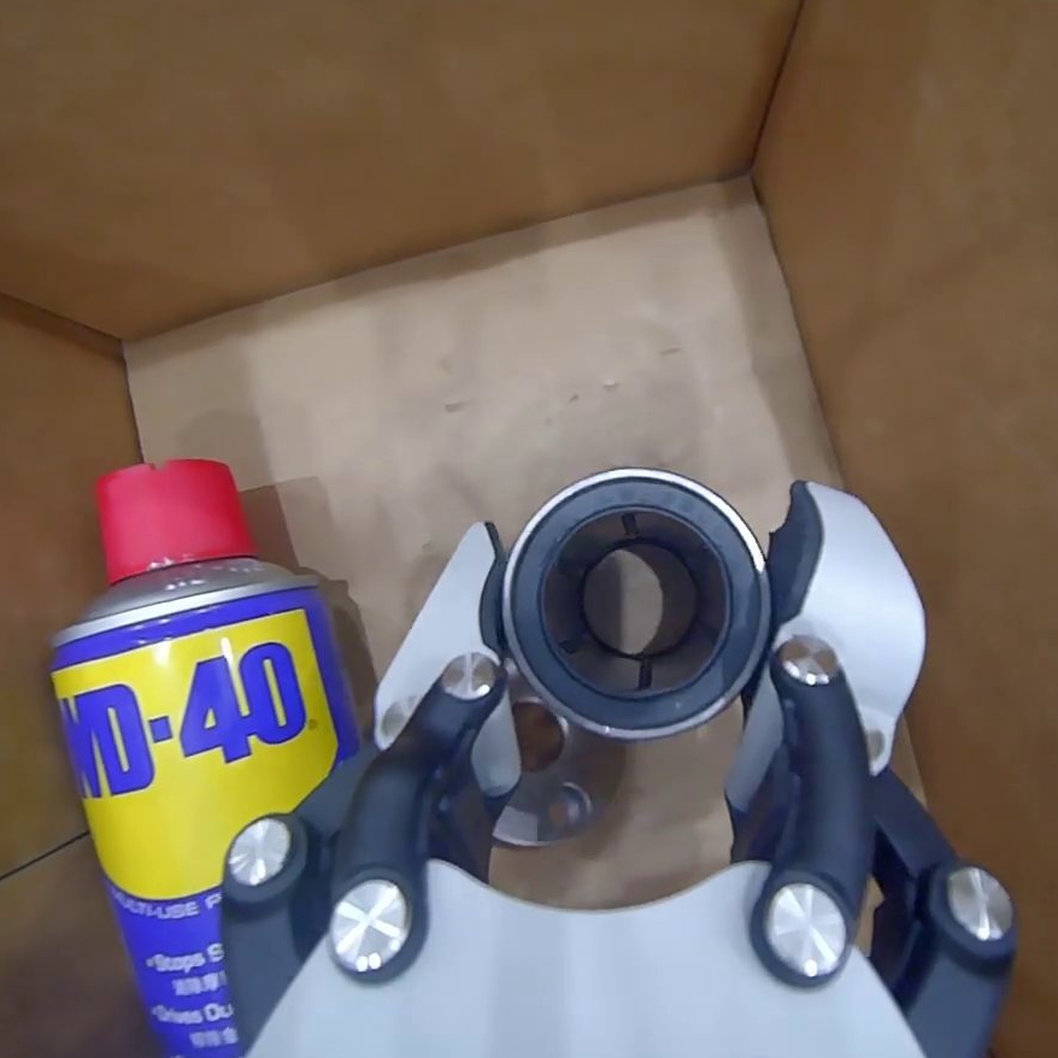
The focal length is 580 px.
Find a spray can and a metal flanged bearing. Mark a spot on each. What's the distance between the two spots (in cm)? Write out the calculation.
Spray can: pixel (187, 687), depth ≈ 12.2 cm
Metal flanged bearing: pixel (636, 692), depth ≈ 10.6 cm
Gap in the image plane ≈ 9.6 cm
Depth gap = 12.2 − 10.6 = 1.6 cm
Distance = √(gap in the image plane² + depth gap²) = √(9.6² + 1.6²) = 9.7 cm
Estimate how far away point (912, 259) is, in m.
0.112
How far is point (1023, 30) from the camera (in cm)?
7.0
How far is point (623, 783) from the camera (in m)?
0.177
